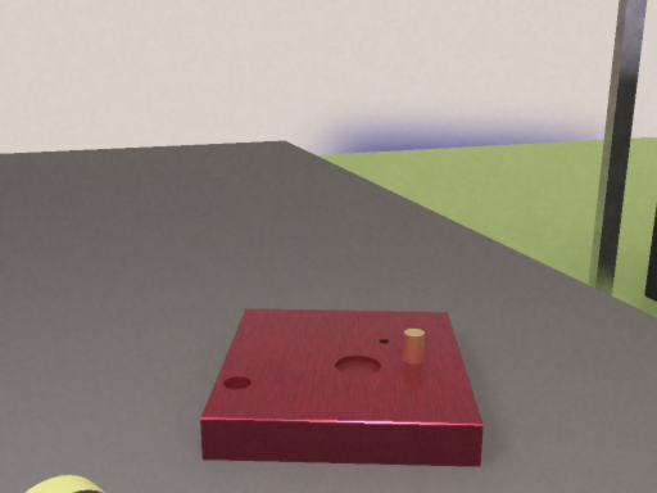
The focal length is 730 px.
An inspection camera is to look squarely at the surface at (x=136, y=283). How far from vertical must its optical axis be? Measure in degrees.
0 degrees

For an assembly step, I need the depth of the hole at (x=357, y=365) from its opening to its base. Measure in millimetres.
4mm

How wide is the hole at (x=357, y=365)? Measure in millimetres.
29mm

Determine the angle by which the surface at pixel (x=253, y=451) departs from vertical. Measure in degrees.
0 degrees

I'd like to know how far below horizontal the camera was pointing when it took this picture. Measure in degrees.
16 degrees

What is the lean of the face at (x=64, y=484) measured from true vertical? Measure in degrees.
77 degrees

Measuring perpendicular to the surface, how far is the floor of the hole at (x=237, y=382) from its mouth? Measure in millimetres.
4mm

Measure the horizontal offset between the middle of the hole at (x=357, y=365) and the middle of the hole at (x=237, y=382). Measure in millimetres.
77mm

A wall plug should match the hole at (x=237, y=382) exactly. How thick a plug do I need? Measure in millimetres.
17mm

